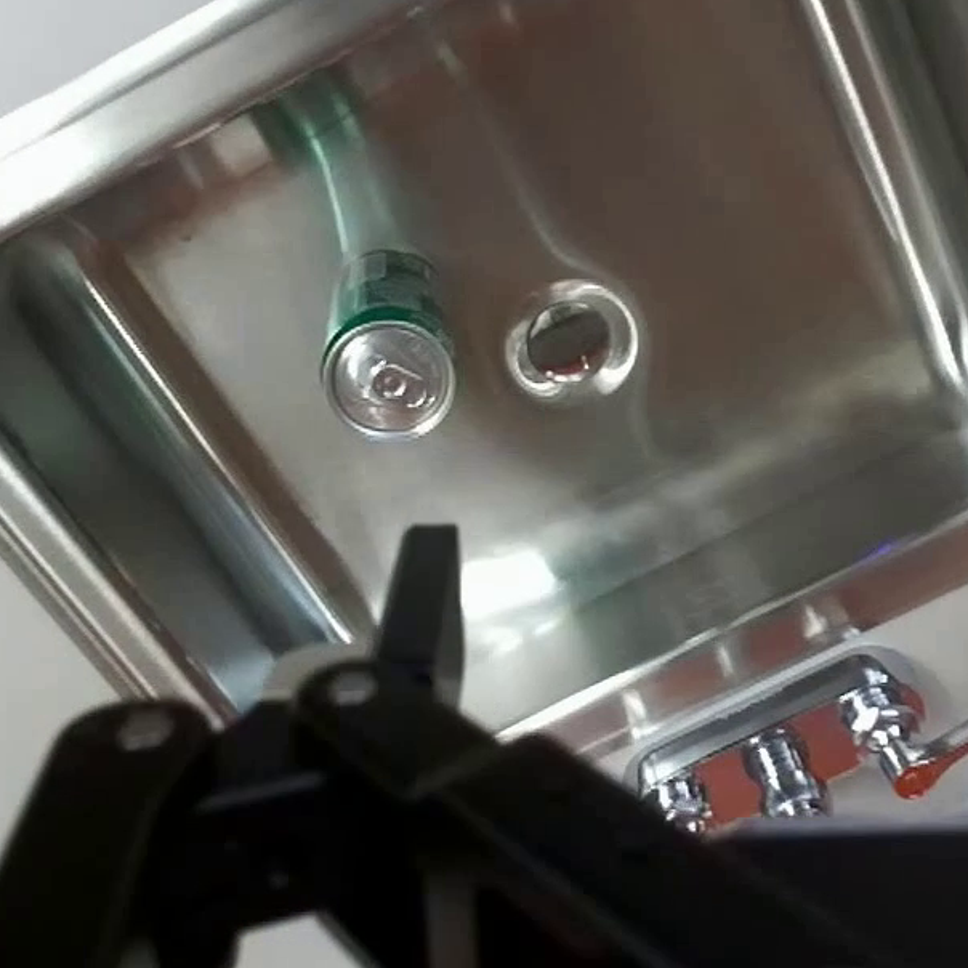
* **viewer distance to the can at (391,379) (millimeters):** 483
* **the can at (391,379) aperture needed (millimeters):** 50
